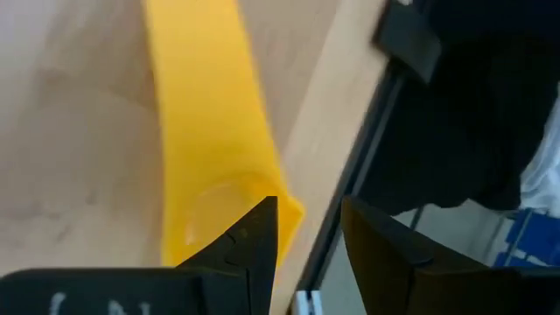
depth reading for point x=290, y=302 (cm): 17.2
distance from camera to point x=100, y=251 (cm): 10.8
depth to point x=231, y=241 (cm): 6.8
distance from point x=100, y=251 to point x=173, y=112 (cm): 6.1
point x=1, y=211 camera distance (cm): 8.9
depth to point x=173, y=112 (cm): 10.4
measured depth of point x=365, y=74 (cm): 14.8
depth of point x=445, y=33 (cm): 16.7
